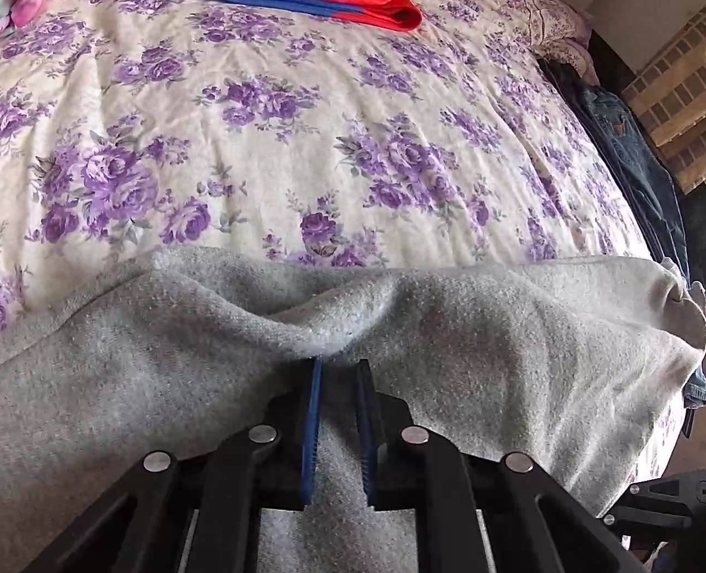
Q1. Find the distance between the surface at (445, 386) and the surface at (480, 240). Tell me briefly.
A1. Approximately 0.099 m.

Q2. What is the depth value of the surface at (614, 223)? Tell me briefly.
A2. The camera is 0.320 m from the surface at (614, 223).

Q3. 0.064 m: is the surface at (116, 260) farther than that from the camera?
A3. yes

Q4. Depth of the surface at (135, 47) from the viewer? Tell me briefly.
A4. 0.141 m, roughly.

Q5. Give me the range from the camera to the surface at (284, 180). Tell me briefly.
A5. Looks like 0.151 m.

